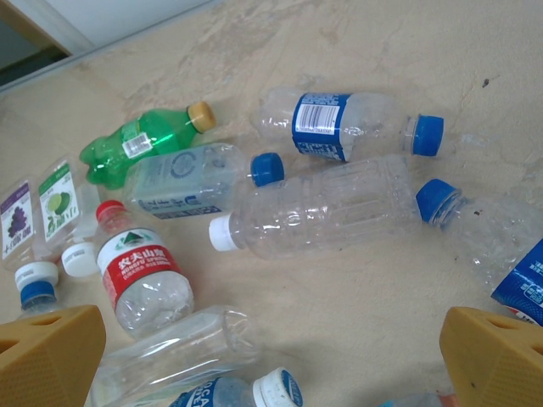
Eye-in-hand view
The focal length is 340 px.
If the wrist camera were aimed at the yellow cap seen at (x=200, y=114), which way should it pan to aim at the blue-labelled bottle seen at (x=495, y=232), right or left?
right
If the blue-labelled bottle seen at (x=495, y=232) were pushed toward the right edge of the photo, would it get horizontally farther from the green bottle seen at (x=163, y=131)?
yes
In a camera frame with z pointing forward, is the z-offset from the white cap seen at (x=274, y=390) to the green bottle seen at (x=163, y=131) negative or positive?
positive
In a frame centered on the white cap seen at (x=274, y=390) with image x pointing right, is the x coordinate of the green bottle seen at (x=163, y=131) negative or positive?
negative
With two side-by-side cameras at this spot, which would have the smaller pixel offset between views: the blue-labelled bottle seen at (x=495, y=232) or the yellow cap seen at (x=200, y=114)?
the yellow cap
A scan reads the image's pixels row by row starting from the top. Which does it reach first, the yellow cap seen at (x=200, y=114) or the white cap seen at (x=274, y=390)?
the yellow cap
